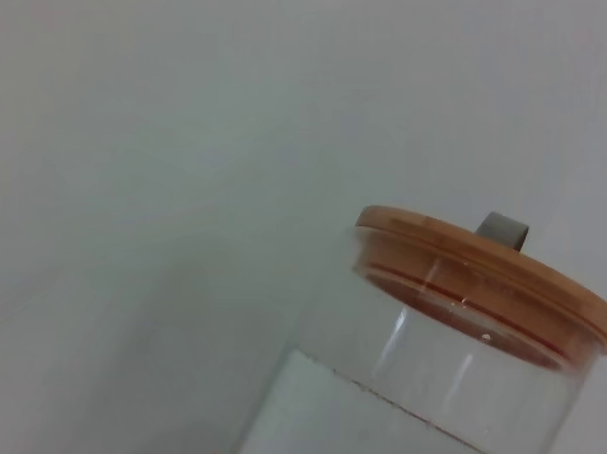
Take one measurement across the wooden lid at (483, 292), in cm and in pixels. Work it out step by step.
True size ≈ 4.4 cm
Endpoints: (464, 333), (506, 247)
Apparent size = √((506 - 464)² + (333 - 247)²) = 96 px
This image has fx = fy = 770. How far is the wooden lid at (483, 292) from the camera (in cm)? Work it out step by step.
Distance = focal length × true size / apparent size = 770 × 4.4 / 96 = 35.3 cm
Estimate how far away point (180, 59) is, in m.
0.503
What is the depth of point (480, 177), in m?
0.556
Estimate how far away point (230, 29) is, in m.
0.508
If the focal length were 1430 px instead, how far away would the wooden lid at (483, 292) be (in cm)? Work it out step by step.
Distance = focal length × true size / apparent size = 1430 × 4.4 / 96 = 65.5 cm
